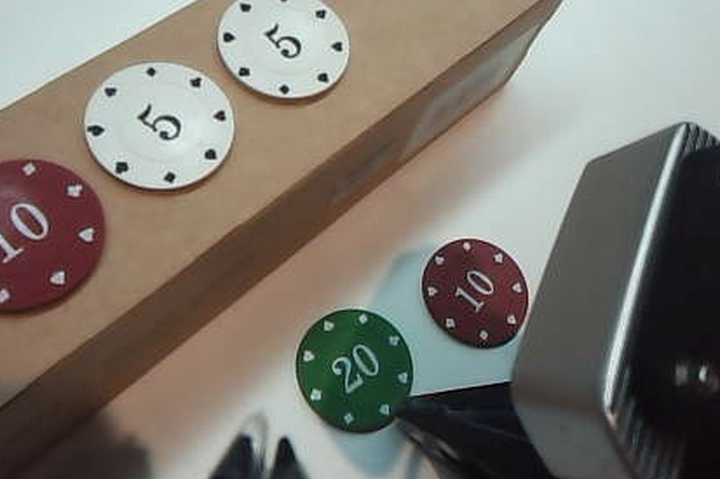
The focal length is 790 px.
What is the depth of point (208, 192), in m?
0.20
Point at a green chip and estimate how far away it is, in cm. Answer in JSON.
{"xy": [356, 370], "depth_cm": 25.8}
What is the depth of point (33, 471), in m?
0.23
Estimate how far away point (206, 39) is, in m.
0.23
